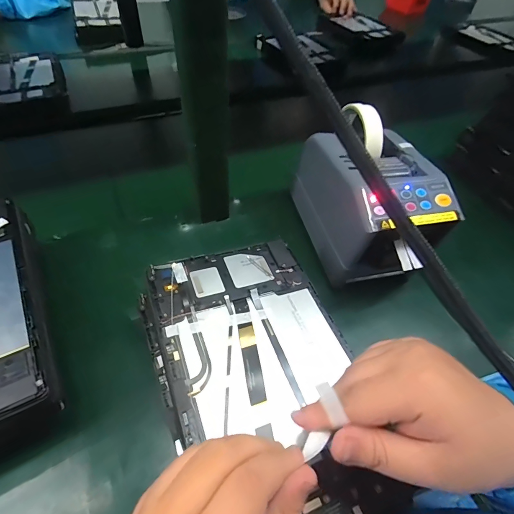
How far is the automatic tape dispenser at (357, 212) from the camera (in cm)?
40.1
